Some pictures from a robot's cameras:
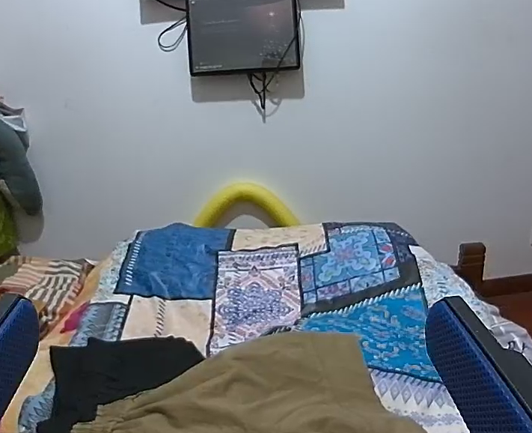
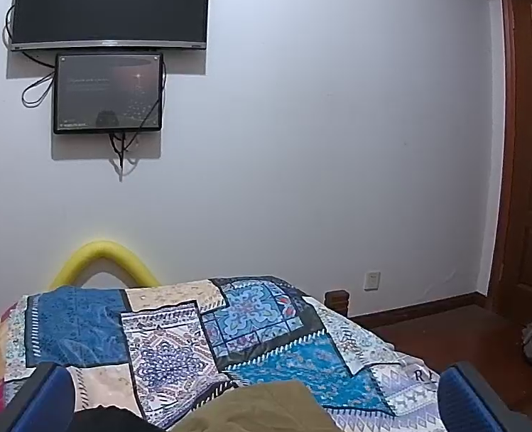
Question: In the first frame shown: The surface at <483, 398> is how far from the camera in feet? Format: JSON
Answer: {"result_ft": 0.3}

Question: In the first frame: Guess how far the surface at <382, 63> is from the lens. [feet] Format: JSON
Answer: {"result_ft": 5.2}

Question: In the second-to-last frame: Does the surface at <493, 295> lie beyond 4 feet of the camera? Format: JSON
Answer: {"result": true}

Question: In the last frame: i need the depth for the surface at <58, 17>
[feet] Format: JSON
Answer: {"result_ft": 4.3}

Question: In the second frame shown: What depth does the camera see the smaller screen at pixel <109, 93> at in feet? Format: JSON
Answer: {"result_ft": 4.7}

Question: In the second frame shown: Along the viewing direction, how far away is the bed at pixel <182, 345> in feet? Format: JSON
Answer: {"result_ft": 2.7}

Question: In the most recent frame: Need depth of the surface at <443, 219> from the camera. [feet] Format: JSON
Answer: {"result_ft": 7.4}

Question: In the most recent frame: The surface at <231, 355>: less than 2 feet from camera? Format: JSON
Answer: {"result": false}

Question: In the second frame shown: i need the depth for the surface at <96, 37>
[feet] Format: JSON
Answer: {"result_ft": 4.5}

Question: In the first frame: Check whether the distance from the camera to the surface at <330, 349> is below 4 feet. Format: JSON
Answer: {"result": true}

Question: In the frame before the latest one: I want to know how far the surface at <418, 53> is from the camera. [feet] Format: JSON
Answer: {"result_ft": 5.2}

